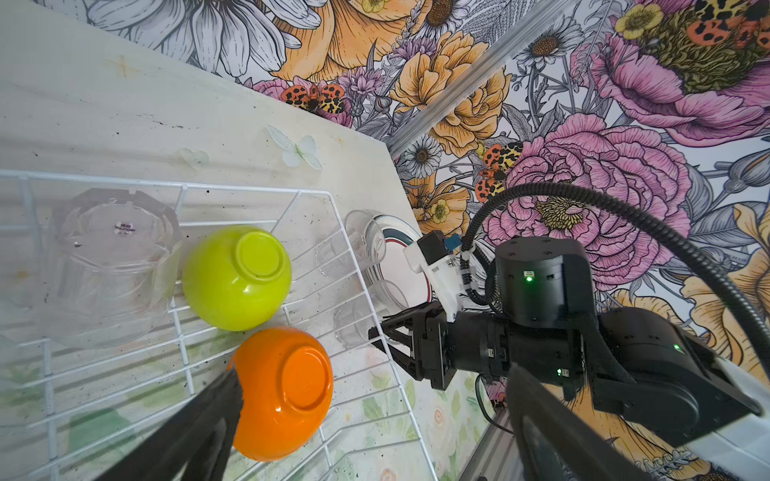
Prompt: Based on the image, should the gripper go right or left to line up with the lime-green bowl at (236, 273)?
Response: left

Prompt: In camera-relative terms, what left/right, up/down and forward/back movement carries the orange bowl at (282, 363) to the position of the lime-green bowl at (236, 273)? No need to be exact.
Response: 5 centimetres to the left, 8 centimetres up, 1 centimetre forward

